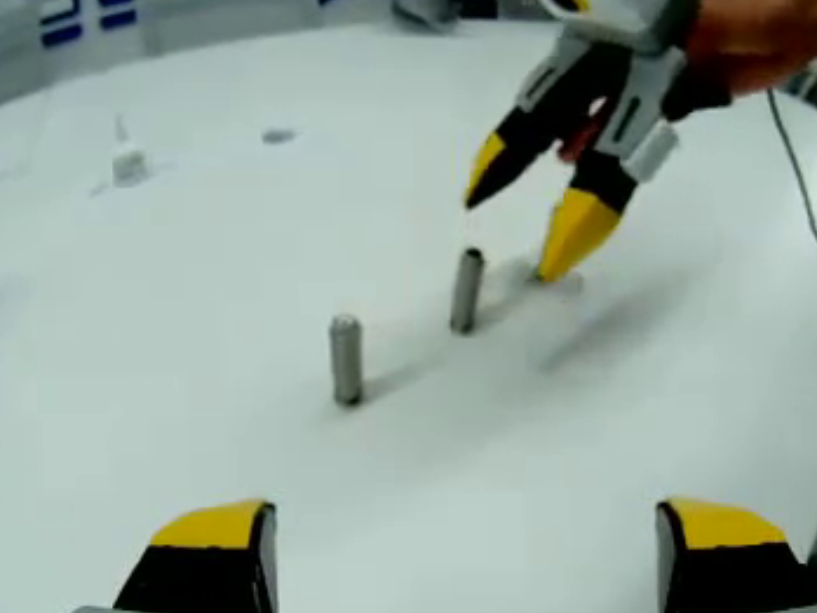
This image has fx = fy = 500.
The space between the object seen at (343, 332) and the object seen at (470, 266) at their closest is 0.074 metres.
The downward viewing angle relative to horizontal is 42°.
